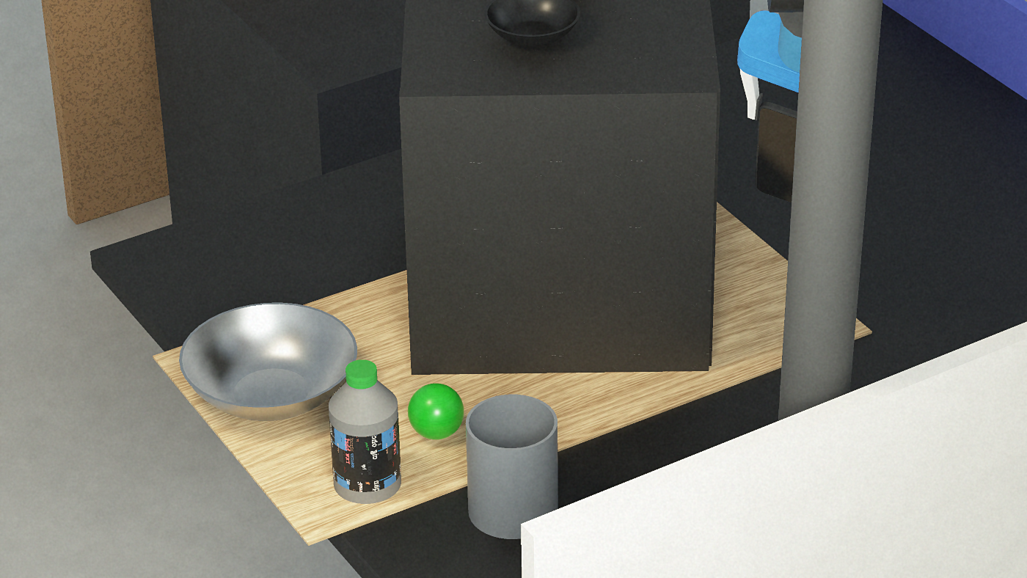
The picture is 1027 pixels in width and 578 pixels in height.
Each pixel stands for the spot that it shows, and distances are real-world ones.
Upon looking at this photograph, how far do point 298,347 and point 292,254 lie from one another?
0.20 m

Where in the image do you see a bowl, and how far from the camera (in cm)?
[268,359], 298.7 cm

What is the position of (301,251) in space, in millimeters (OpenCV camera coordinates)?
(-235, -41, 3168)

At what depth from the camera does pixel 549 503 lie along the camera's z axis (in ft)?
9.04

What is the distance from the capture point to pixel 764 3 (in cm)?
533.7

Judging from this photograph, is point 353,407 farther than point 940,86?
No

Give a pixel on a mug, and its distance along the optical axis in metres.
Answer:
(510, 463), 2.705 metres

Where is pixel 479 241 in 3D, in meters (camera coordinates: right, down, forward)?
(-0.034, -0.047, 2.878)

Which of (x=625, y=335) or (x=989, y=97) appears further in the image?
(x=989, y=97)

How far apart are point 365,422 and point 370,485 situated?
7.6 cm

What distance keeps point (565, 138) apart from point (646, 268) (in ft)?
0.58

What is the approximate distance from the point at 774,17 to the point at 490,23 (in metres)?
0.32

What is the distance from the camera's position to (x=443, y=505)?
9.187 feet

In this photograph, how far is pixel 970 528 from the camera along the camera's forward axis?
265.6 cm

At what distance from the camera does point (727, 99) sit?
3422 mm

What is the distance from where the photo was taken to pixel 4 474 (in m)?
4.21

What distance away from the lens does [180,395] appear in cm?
436.3

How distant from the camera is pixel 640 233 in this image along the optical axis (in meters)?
2.87
